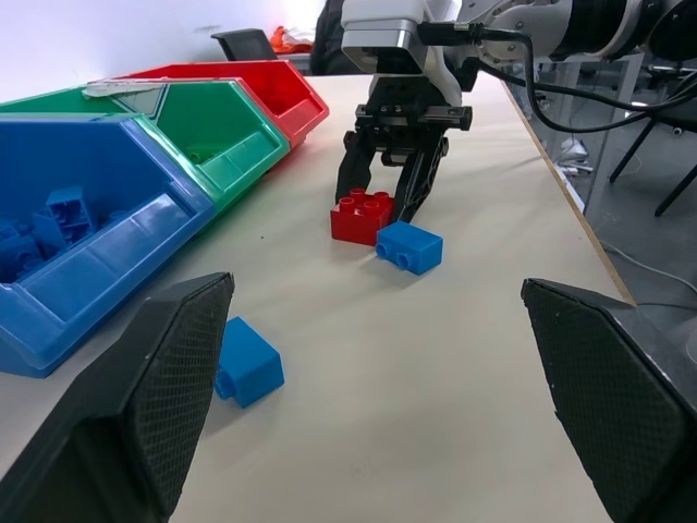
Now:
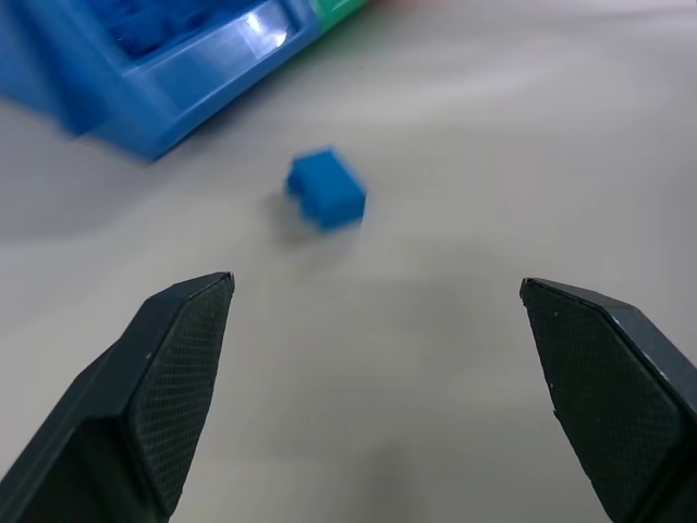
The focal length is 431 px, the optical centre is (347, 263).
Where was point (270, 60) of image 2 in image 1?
[167, 247]
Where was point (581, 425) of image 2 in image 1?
on the gripper
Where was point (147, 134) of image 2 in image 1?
[30, 351]
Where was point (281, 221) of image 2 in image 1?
hidden
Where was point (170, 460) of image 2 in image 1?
on the gripper
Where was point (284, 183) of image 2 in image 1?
hidden
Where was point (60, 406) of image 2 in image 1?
on the gripper
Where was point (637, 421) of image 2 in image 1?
on the gripper
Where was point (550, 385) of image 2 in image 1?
on the gripper
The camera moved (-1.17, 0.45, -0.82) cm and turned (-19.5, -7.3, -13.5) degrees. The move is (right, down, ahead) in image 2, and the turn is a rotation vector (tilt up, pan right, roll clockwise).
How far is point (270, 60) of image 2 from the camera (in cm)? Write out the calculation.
Same point in image 1: (167, 247)
Lens distortion: small
With the camera's turn undone = (167, 247) rotated by (19.5, 7.3, 13.5) degrees = (242, 59)
Shift in x = 242 − 270 = -28 px
Pixels from centre = 242 − 347 = -105 px
Depth = (focal length × move right − pixels from centre × move ahead) / shift = (431 × (-1.17) − (-105) × (-0.82)) / (-28) = (-504.27 − 86.1) / (-28) = -590.37 / (-28) = 21.1 cm
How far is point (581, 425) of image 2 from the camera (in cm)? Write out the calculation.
Same point in image 1: it moves with the camera, so can't triangulate
Depth ≈ 7.6 cm
